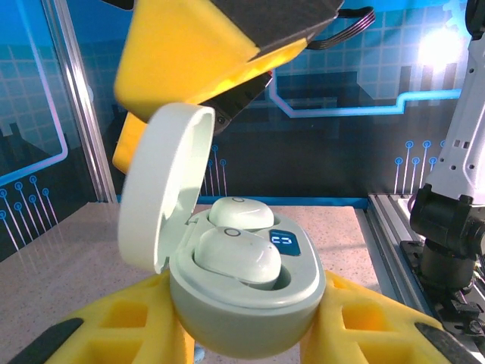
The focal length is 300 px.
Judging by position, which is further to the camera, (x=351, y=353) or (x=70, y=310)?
(x=70, y=310)

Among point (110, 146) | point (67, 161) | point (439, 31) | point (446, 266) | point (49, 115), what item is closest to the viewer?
point (446, 266)

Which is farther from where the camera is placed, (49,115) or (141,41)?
(49,115)

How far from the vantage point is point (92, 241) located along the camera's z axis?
2.064 feet

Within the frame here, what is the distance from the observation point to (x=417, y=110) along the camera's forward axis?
2.123 feet

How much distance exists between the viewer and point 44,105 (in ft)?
2.238

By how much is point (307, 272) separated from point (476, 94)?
389 mm

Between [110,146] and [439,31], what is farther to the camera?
[110,146]

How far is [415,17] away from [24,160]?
869 mm

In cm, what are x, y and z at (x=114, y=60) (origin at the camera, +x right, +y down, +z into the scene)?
(-31.9, -29.9, 72.8)

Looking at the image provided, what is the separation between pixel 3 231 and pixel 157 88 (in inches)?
27.32

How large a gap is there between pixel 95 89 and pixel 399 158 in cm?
78.1

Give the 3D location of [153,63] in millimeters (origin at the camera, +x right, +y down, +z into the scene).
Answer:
(-24, -32, 78)

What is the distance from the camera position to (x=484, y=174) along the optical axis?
0.343 metres

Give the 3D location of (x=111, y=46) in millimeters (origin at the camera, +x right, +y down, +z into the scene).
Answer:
(-319, -331, 714)

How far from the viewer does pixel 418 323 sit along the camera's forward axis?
61 mm

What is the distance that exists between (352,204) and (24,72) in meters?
0.810

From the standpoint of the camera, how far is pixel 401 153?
687mm

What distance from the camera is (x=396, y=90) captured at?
0.640m

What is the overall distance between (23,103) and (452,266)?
0.844 metres

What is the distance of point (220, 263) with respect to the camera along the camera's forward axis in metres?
0.067

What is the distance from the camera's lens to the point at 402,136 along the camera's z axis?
2.204ft

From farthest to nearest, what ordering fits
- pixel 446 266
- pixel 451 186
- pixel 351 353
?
pixel 446 266 > pixel 451 186 > pixel 351 353
